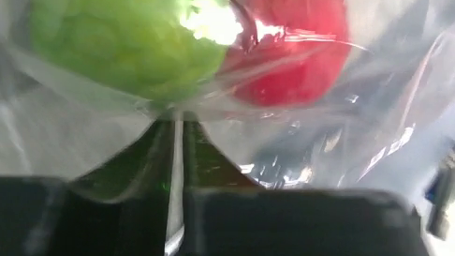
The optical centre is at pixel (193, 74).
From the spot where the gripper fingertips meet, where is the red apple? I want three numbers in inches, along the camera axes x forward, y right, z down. (1.0, 2.0, -1.0)
